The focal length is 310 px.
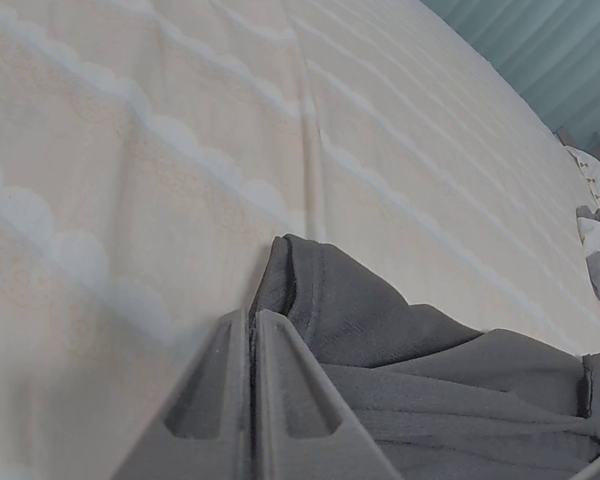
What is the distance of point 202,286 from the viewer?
124mm

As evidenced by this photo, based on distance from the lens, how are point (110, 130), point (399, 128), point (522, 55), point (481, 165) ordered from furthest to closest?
point (522, 55), point (481, 165), point (399, 128), point (110, 130)

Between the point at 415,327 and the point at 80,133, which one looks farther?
the point at 415,327

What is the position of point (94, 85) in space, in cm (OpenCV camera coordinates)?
(-10.3, -7.3, 12.0)

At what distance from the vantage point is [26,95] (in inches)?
3.87

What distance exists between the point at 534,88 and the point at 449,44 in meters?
1.064

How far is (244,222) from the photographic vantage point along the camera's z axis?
0.480 ft

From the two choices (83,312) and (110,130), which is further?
(110,130)

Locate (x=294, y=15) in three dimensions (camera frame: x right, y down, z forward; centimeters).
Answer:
(0.1, -22.7, 26.4)

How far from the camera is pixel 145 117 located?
13.2cm

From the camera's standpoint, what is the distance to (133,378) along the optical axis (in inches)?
3.85

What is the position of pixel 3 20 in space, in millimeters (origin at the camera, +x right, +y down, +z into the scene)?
(-170, -116, 96)

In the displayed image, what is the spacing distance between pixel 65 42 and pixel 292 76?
15.9 centimetres

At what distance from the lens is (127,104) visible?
128 millimetres

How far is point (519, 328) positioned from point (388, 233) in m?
0.175

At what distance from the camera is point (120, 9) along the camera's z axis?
14.7cm

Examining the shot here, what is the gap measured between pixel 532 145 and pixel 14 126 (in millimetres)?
903

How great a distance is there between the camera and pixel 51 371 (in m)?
0.082

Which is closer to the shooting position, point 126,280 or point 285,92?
point 126,280

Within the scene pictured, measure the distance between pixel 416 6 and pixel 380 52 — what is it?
62.1cm

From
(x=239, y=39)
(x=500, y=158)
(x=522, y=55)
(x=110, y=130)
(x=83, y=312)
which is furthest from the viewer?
(x=522, y=55)

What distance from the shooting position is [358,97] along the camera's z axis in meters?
0.253

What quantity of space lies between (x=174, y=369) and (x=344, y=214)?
0.123 meters
